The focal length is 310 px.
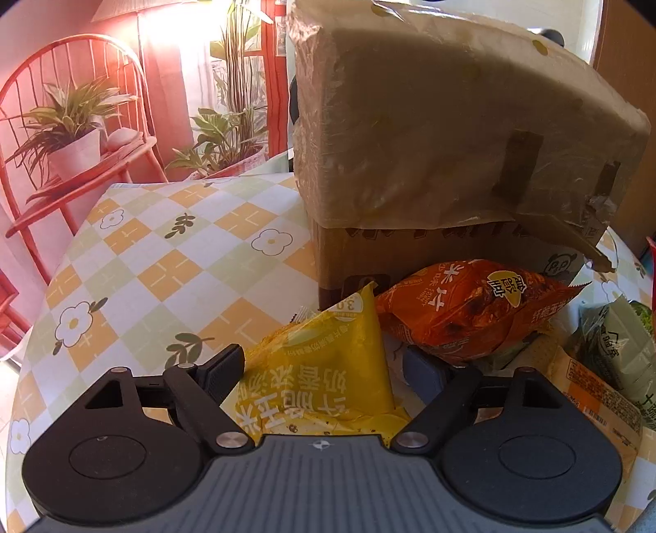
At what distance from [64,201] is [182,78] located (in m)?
0.434

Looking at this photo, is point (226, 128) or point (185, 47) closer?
point (185, 47)

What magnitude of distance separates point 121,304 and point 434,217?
283 millimetres

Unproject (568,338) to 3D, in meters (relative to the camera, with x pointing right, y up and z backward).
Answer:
(0.221, -0.055, -0.206)

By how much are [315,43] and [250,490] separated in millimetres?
159

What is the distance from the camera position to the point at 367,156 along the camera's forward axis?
0.153 meters

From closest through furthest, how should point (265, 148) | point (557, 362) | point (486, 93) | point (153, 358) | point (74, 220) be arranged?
point (486, 93) < point (557, 362) < point (153, 358) < point (74, 220) < point (265, 148)

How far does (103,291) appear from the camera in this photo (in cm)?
26.2

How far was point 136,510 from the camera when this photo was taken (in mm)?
35

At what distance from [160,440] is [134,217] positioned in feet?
1.247

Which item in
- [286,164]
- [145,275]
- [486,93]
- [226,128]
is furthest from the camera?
[286,164]

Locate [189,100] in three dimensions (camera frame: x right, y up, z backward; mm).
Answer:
(-362, 482, -677)

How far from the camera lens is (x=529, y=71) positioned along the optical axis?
0.353 feet

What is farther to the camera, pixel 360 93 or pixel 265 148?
pixel 265 148

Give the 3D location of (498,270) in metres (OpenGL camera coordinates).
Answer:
(0.091, 0.003, -0.140)

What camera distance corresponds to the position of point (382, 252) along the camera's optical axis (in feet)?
0.676

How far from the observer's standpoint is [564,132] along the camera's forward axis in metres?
0.135

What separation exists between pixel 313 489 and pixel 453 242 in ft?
0.640

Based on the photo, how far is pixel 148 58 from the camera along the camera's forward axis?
505mm

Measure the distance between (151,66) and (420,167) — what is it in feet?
2.456

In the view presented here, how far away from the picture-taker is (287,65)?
2.889 feet

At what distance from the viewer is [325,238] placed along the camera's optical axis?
0.195m

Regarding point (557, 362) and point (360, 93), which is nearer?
point (360, 93)
